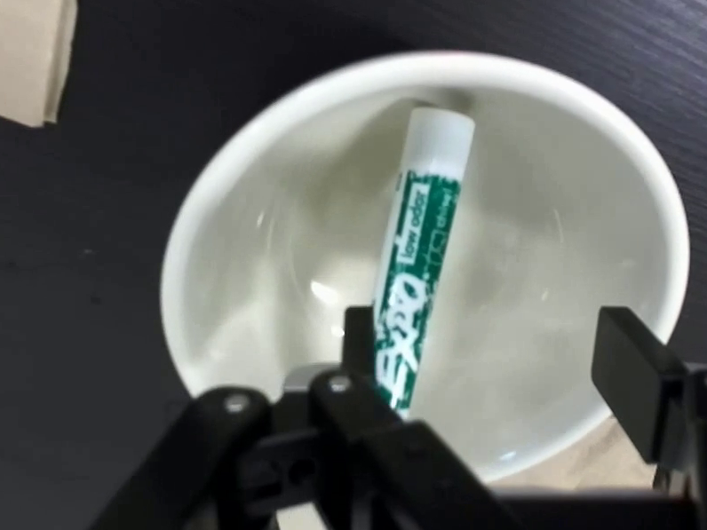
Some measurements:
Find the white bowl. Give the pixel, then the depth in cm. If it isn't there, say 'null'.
546,217, 19.6 centimetres
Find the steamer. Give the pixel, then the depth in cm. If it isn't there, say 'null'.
null
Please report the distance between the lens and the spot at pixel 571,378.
19.4 centimetres
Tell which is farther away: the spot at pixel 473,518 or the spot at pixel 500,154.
the spot at pixel 500,154
